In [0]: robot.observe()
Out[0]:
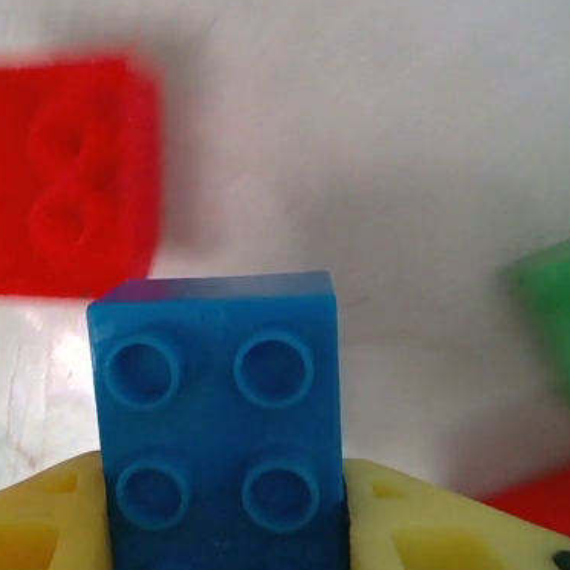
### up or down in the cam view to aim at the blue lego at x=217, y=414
up

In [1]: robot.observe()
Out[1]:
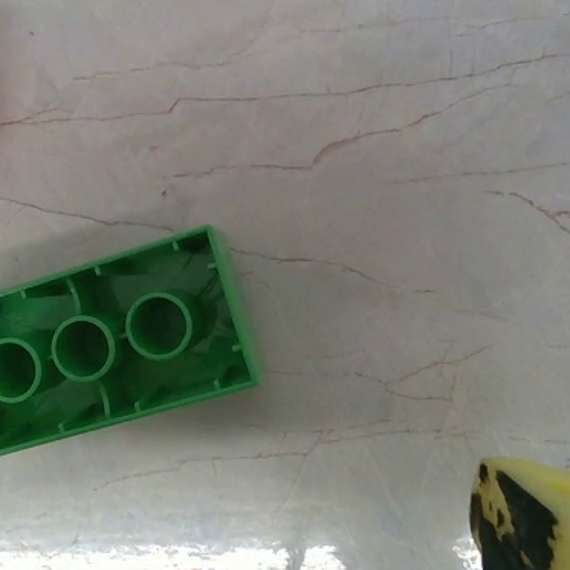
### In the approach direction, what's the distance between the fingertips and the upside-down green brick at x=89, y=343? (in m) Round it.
0.04 meters

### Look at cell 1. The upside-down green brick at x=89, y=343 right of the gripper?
no

